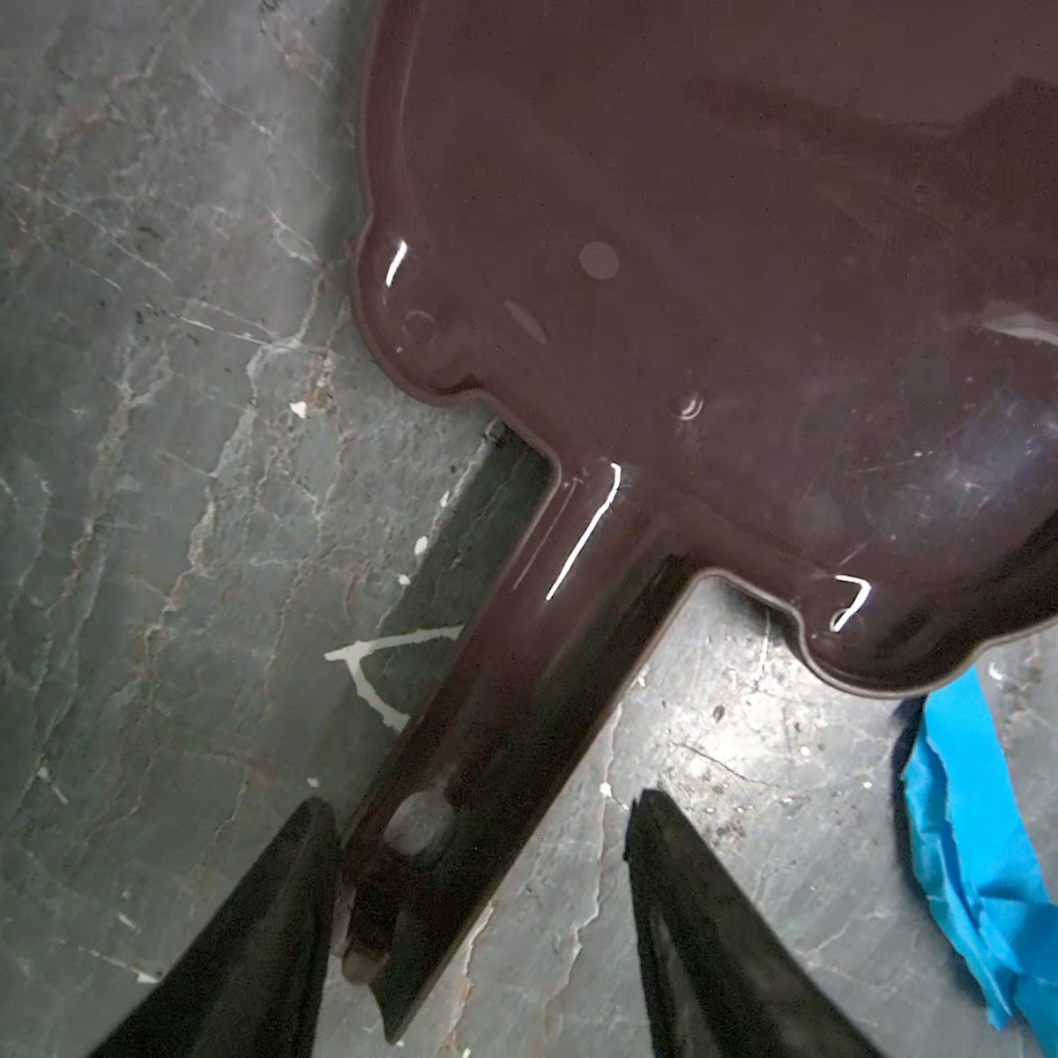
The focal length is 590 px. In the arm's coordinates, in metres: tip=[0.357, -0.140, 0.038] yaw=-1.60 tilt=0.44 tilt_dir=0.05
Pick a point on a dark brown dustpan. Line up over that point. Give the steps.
Dark brown dustpan: at (880, 284)
Where the gripper would land: (482, 771)
Error right in the picture ≈ 0.076 m
Error up in the picture ≈ 0.089 m
Picture right, in the arm's axes = (cos(yaw), sin(yaw)) = (cos(-1.60), sin(-1.60)) = (-0.029, -1.000)
Picture up, in the arm's axes = (-sin(yaw), cos(yaw)) = (1.000, -0.029)
Move = error right × picture right + error up × picture up = 0.076 × (-0.029, -1.000) + 0.089 × (1.000, -0.029) = (0.087, -0.079) m
New position = tip + move = (0.357, -0.140) + (0.087, -0.079) = (0.444, -0.219) m
Length of the move = √(0.087² + (-0.079)²) = 0.118 m
Lined up before moving (within 0.02 m)? 0.118 ≥ 0.02, so no
